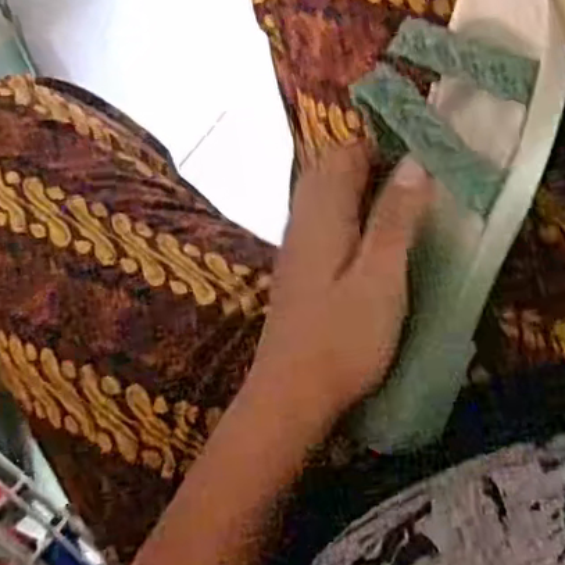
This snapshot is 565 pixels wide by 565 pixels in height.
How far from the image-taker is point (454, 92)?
0.333 metres

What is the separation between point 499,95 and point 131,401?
9.83 inches

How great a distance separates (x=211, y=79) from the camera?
39.86 inches

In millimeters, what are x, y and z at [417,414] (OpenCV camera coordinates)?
(56, 52, 349)

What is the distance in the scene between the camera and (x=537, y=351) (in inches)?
14.86

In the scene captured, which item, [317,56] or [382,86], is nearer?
[382,86]

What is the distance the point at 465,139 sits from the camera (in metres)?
0.331

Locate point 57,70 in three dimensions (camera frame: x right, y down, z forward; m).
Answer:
(-0.281, -0.265, 0.997)

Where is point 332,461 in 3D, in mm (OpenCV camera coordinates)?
(21, 72, 355)

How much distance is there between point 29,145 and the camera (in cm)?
52.8

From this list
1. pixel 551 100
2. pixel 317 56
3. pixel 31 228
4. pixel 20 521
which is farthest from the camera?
pixel 20 521

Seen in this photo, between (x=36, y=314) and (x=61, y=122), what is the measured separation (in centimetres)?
13.6

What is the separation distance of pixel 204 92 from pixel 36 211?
1.818 feet

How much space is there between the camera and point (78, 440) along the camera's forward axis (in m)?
0.466

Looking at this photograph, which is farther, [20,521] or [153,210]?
[20,521]

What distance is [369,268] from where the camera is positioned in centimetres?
35.0

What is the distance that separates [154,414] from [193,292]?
0.068 meters

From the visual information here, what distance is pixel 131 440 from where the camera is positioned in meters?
0.447

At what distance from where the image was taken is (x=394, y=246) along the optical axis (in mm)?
346

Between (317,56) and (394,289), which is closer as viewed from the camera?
(394,289)

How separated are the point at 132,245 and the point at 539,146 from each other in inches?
9.88

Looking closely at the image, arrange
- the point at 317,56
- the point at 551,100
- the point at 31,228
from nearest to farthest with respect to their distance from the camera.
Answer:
the point at 551,100 → the point at 317,56 → the point at 31,228

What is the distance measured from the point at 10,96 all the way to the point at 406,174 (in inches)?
12.94
